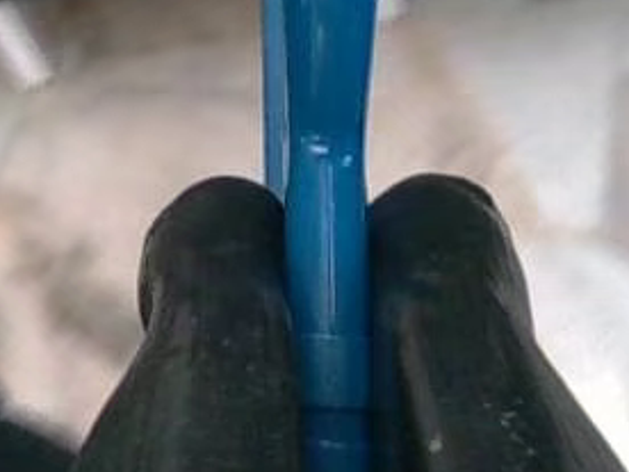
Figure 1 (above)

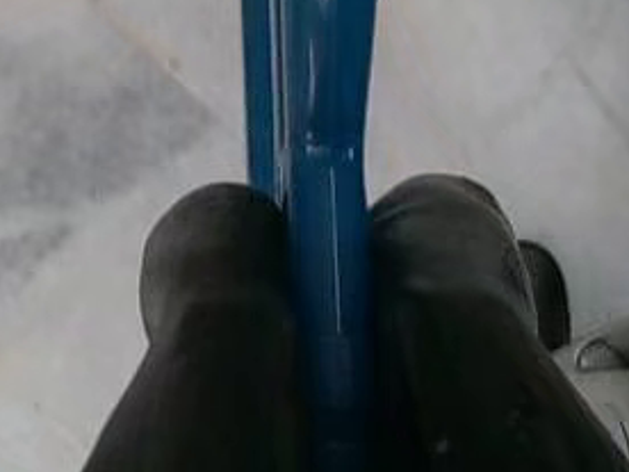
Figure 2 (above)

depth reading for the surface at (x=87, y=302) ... 64.1 cm.
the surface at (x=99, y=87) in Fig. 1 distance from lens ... 96.5 cm.
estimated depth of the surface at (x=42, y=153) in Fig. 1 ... 93.6 cm.
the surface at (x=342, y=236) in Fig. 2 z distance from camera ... 8.0 cm.
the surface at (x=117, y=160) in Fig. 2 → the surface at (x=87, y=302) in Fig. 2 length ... 10.3 cm.
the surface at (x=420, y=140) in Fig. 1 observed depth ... 86.9 cm.
